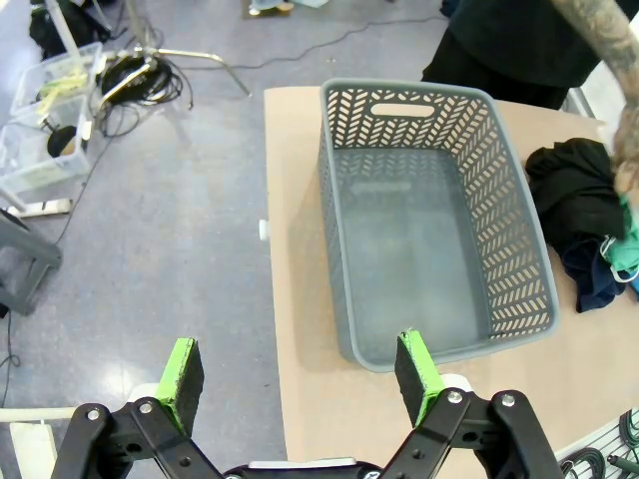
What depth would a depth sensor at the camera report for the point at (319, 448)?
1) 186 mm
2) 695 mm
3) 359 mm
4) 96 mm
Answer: 3
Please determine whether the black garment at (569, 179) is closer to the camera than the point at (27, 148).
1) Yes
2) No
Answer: 1
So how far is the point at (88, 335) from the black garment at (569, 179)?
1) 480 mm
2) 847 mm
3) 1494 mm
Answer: 3
